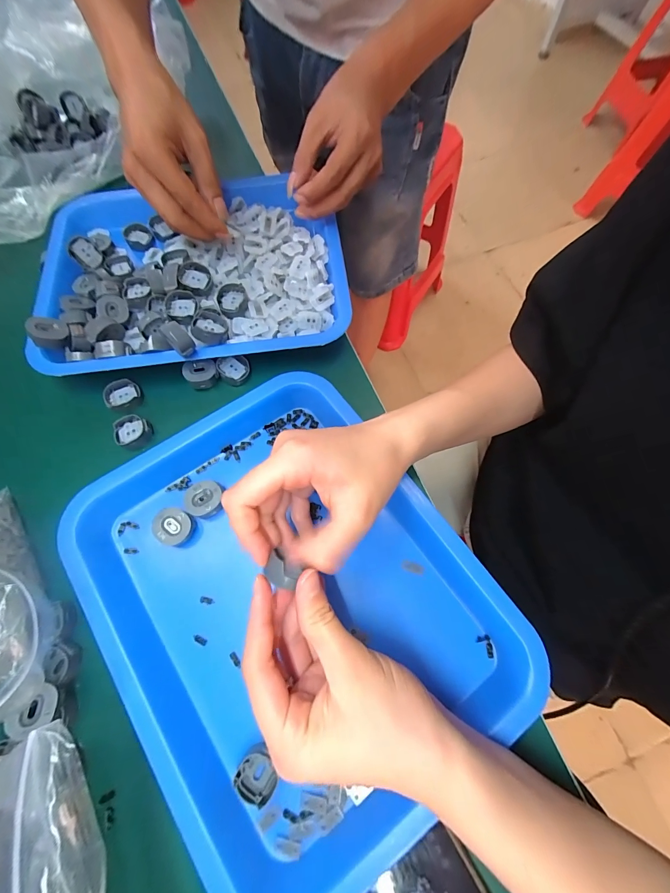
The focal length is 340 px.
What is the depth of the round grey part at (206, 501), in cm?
26.2
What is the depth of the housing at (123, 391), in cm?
30.4
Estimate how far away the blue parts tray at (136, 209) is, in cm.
33.1
